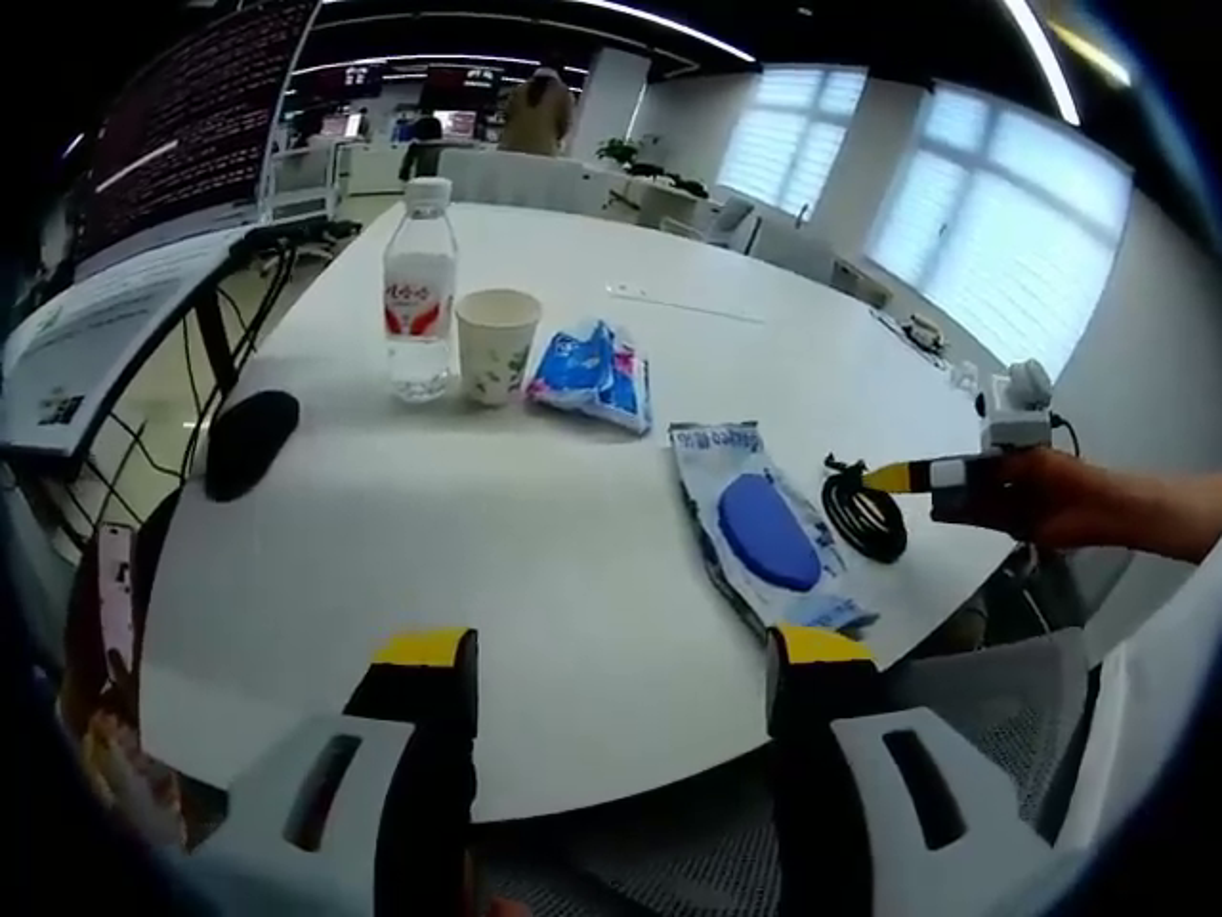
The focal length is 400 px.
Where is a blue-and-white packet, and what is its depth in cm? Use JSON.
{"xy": [594, 375], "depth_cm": 35.9}
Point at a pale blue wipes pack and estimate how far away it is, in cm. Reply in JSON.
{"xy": [764, 526], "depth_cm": 29.0}
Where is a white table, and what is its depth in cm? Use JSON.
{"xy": [573, 553], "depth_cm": 24.4}
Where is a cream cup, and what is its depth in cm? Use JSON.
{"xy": [497, 342], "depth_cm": 27.6}
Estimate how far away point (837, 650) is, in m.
0.084
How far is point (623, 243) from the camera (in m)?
0.833
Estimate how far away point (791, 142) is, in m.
2.645
